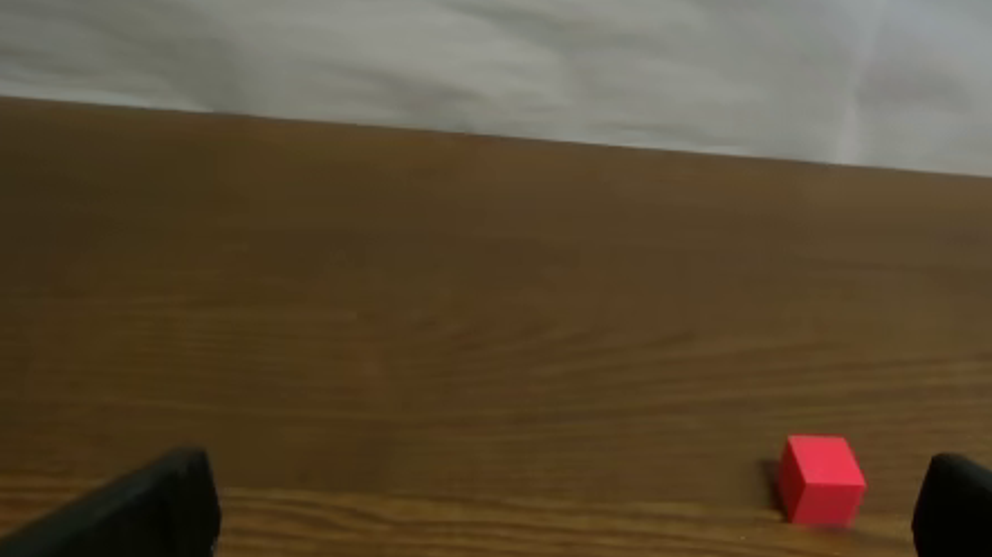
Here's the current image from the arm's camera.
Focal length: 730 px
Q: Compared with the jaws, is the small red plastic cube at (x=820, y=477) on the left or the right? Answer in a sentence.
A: Relative to the end effector, the small red plastic cube at (x=820, y=477) falls on the right.
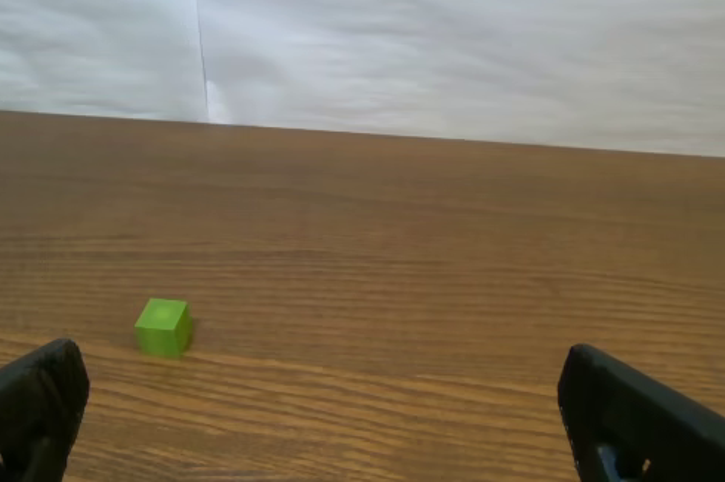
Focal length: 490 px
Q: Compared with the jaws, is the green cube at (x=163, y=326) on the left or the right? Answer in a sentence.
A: Relative to the end effector, the green cube at (x=163, y=326) falls on the left.
